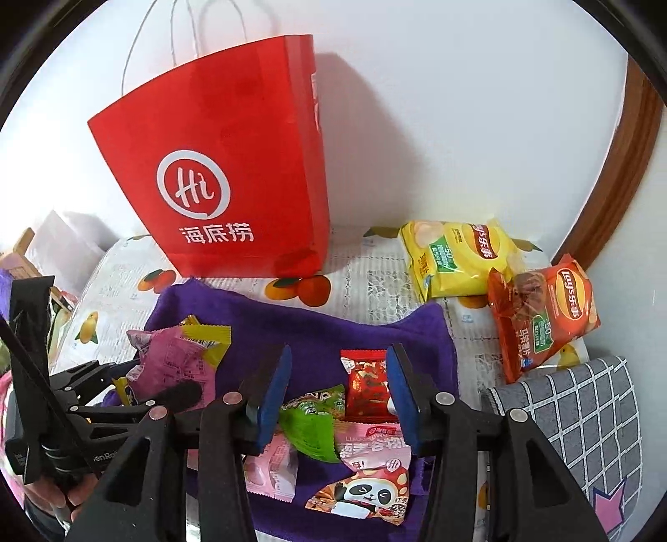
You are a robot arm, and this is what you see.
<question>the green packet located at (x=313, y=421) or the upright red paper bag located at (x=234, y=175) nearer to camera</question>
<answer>the green packet</answer>
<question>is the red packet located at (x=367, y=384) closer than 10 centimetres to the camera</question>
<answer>no</answer>
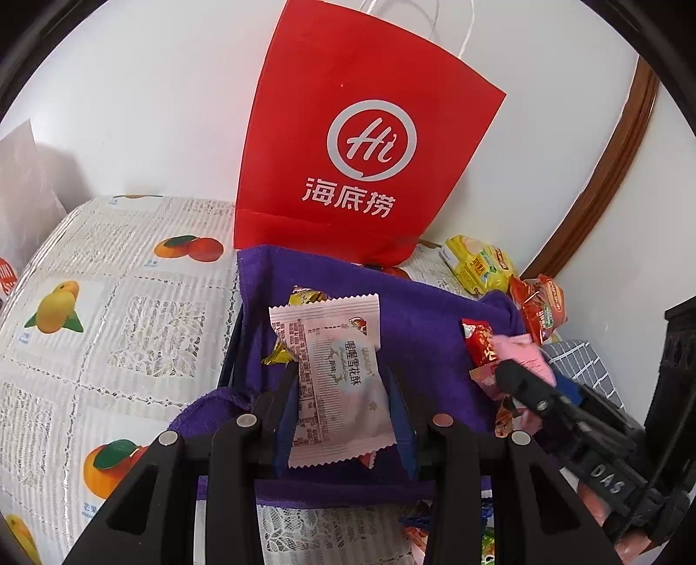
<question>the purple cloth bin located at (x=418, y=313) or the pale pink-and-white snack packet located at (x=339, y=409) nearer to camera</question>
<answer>the pale pink-and-white snack packet</answer>
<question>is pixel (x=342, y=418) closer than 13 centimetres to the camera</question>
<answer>yes</answer>
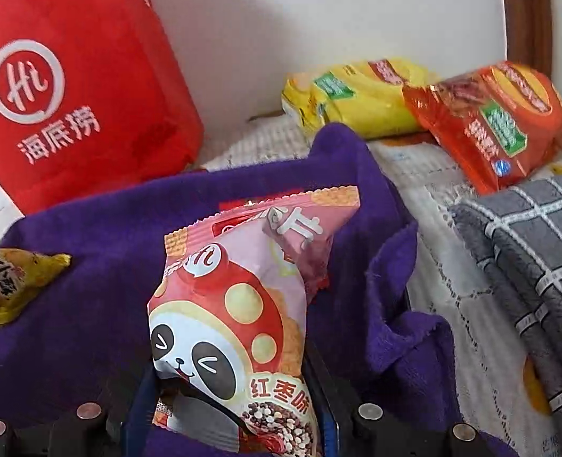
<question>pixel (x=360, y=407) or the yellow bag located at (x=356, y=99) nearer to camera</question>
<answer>pixel (x=360, y=407)</answer>
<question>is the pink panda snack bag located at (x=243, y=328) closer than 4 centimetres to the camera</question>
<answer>no</answer>
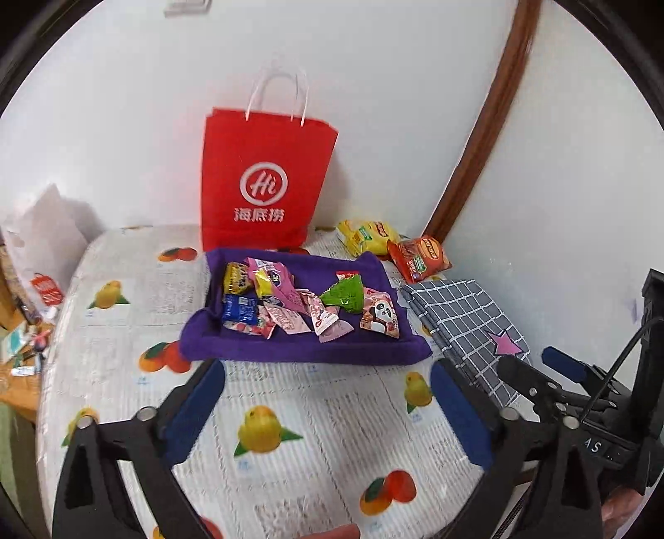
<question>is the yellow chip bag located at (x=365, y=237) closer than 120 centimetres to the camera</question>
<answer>yes</answer>
